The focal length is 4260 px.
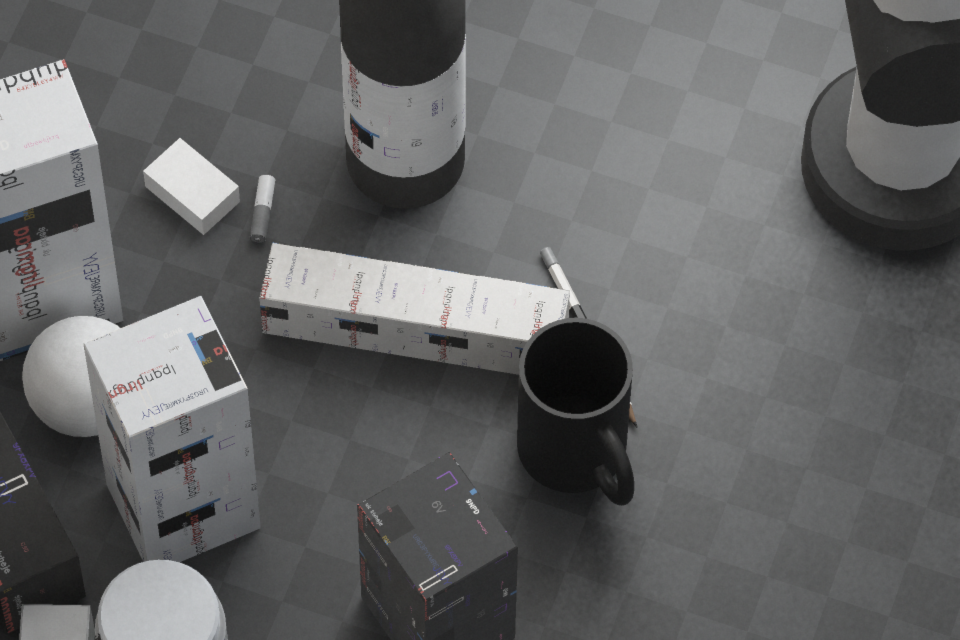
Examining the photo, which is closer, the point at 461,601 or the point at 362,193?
the point at 461,601

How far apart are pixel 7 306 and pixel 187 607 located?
0.26 meters

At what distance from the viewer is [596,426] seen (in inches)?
99.67

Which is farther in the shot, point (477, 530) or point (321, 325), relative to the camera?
point (321, 325)

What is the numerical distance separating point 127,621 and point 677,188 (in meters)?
0.49

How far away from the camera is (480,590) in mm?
2466

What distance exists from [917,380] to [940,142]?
0.15 metres

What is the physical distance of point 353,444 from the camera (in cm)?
262.2

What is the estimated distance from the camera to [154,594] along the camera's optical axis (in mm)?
2448

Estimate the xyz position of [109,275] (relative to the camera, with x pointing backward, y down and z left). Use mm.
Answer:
(-2605, -27, 227)

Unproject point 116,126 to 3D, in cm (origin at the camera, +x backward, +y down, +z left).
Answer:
(-272.7, -12.4, 23.3)

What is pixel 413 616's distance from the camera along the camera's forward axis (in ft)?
8.12

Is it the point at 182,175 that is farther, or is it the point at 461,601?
the point at 182,175

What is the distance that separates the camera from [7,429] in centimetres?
255.7

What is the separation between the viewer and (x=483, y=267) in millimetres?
2680

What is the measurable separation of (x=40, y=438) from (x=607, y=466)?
350 mm

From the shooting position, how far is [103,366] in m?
2.43
